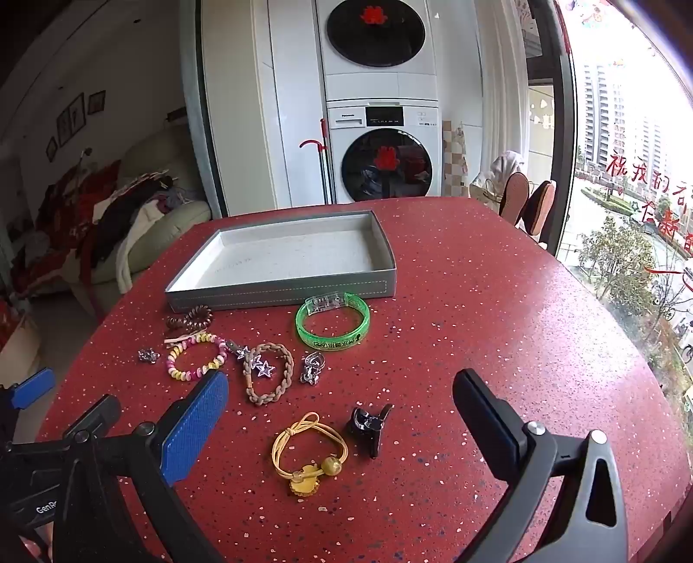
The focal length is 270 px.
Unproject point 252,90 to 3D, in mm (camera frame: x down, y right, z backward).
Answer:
(-887, -376, -855)

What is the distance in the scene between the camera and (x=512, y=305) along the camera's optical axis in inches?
10.54

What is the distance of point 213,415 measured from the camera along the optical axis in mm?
90

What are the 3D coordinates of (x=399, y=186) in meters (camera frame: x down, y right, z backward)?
(-0.604, 0.332, -1.355)

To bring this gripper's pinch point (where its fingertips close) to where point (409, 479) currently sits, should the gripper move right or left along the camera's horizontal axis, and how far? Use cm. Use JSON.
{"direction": "right", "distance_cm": 4.5}

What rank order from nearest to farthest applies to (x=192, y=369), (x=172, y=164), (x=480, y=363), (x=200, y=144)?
1. (x=480, y=363)
2. (x=192, y=369)
3. (x=200, y=144)
4. (x=172, y=164)

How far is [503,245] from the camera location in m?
0.387

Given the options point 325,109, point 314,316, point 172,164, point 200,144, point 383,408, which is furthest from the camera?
point 172,164

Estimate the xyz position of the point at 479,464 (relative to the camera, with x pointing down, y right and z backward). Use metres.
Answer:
(0.117, 0.097, -0.138)

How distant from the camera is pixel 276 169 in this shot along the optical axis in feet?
3.859

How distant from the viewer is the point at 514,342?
8.77 inches

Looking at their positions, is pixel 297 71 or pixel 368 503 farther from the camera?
pixel 297 71

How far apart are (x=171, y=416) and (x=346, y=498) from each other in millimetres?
126

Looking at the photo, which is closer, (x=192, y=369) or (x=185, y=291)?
(x=192, y=369)

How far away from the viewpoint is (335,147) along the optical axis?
125.3cm

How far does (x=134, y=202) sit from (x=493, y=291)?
4.787 ft

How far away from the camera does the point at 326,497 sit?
5.36 inches

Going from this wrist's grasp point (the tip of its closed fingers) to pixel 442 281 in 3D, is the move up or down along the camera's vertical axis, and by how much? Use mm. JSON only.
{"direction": "up", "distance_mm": 55}

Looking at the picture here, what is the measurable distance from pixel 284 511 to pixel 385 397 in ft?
0.381

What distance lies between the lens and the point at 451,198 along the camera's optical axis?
2.008ft

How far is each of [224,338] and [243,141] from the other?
42.87 inches

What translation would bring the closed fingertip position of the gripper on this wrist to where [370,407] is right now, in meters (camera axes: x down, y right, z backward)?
(0.050, 0.023, -0.063)

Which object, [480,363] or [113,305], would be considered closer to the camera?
[480,363]

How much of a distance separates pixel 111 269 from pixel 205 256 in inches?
38.55

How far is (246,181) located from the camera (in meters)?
1.112

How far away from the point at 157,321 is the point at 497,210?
4.059 feet

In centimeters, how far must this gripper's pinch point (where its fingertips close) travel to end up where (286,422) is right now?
9.3
